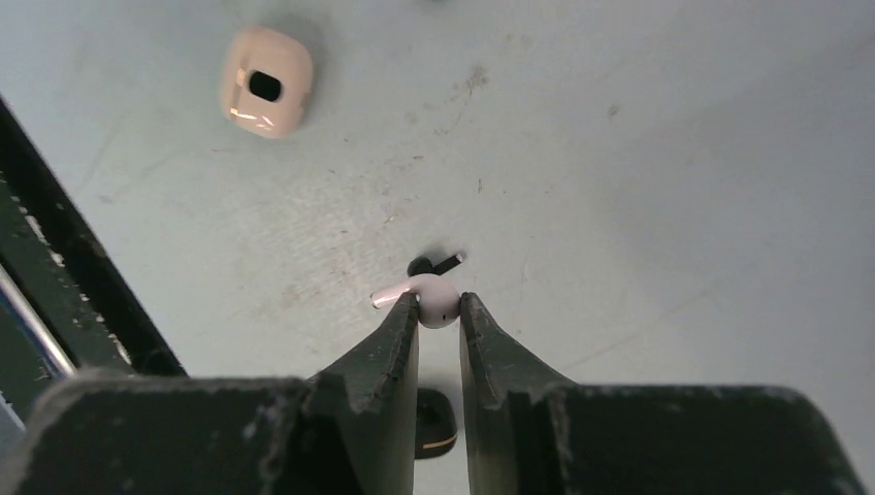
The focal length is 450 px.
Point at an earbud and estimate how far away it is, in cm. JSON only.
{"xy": [435, 291], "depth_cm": 14.1}
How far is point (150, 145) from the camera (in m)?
0.269
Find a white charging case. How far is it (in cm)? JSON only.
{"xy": [265, 87], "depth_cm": 22.4}
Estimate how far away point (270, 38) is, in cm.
22.1
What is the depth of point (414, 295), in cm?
14.0
